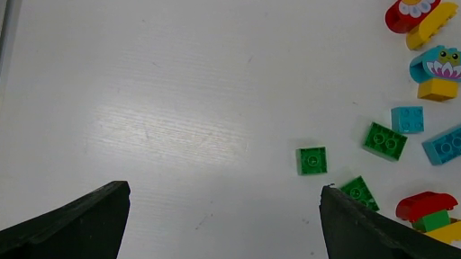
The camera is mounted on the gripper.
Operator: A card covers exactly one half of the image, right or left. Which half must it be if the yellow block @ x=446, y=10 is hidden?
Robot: Right.
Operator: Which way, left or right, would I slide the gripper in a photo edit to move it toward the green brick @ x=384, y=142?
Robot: Right.
